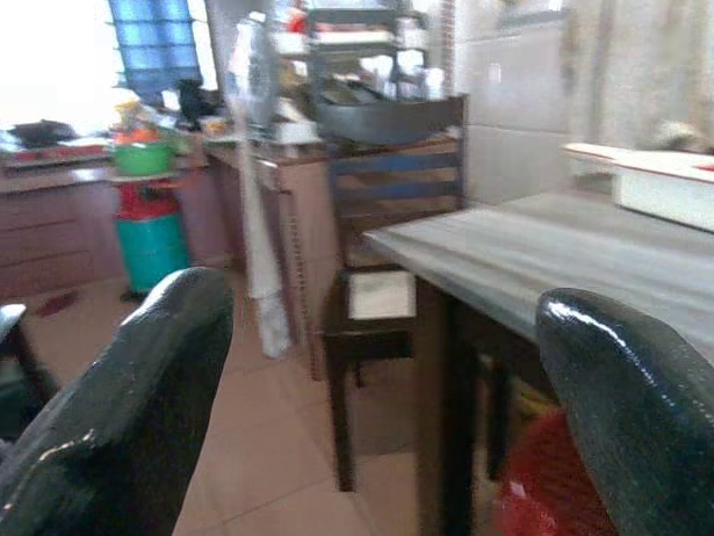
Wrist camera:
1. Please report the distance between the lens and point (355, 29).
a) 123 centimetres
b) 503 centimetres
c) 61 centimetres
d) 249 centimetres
a
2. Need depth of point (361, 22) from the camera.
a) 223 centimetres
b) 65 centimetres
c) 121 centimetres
c
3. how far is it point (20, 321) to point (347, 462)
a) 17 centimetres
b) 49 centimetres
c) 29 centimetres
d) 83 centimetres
d
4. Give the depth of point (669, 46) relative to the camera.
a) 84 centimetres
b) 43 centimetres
a
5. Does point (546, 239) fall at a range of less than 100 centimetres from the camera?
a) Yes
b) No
a
